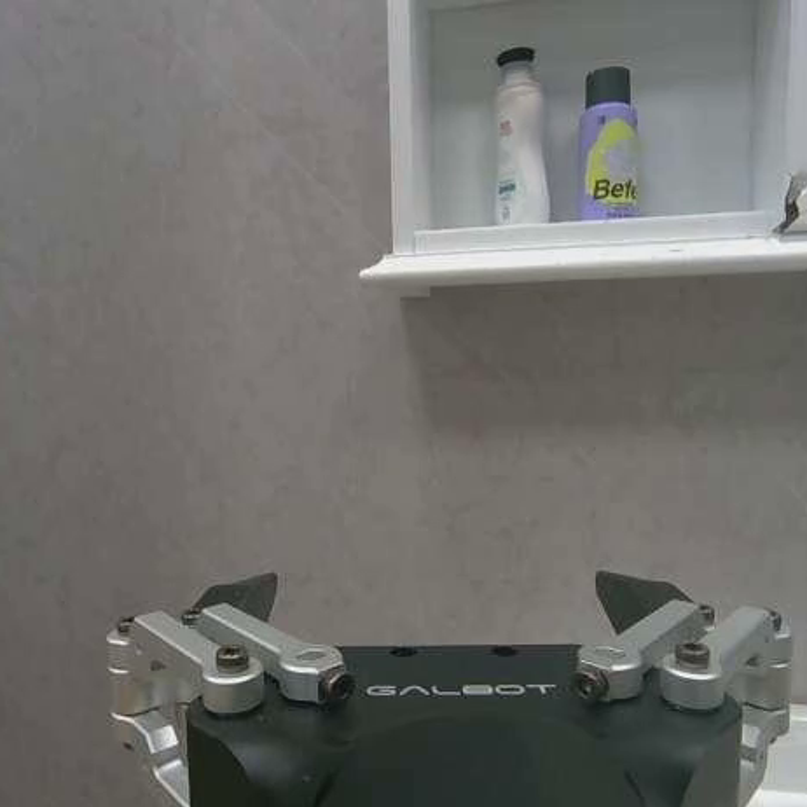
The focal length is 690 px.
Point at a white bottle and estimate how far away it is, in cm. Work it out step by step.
Location: (523, 175)
Edges: (498, 136), (542, 136)
Apparent size = 542 - 498 = 44 px
Real size ≈ 3.5 cm
Distance = focal length · real size / apparent size = 690 · 3.5 / 44 = 54.9 cm
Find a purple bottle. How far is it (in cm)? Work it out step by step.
Location: (606, 140)
Edges: (580, 143), (638, 143)
Apparent size = 638 - 580 = 58 px
Real size ≈ 4.3 cm
Distance = focal length · real size / apparent size = 690 · 4.3 / 58 = 51.2 cm
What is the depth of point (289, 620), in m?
0.695
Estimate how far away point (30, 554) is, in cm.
76.1
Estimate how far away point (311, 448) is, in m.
0.665
